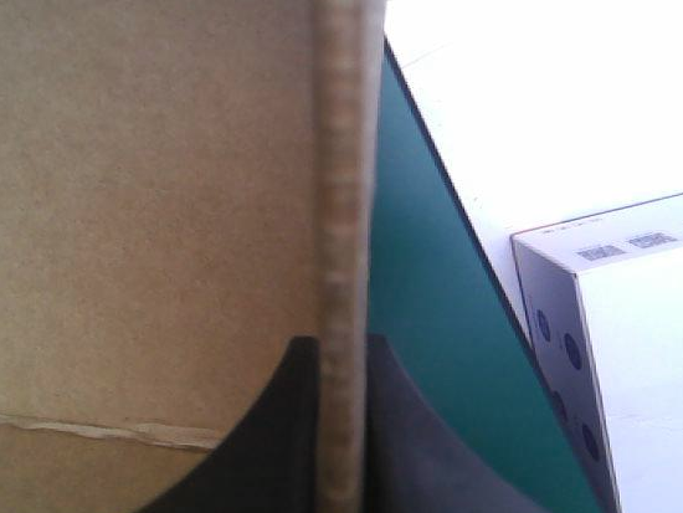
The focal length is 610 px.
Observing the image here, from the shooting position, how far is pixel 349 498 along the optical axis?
3.80 inches

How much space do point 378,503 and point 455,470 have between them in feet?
0.034

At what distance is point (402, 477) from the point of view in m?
0.075

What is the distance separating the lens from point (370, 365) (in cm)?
10.5

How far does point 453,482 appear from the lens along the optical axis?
0.074m

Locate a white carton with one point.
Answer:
(632, 360)

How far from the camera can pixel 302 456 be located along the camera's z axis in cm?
8.0

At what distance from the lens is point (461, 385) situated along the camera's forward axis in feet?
0.714

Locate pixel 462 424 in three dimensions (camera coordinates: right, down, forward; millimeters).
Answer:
(42, 58, 220)

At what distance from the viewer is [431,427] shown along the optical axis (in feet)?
0.287

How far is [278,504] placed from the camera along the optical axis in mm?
68

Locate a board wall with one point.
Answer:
(342, 136)

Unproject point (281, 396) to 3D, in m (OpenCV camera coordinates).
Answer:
(-0.009, 0.021, 0.094)
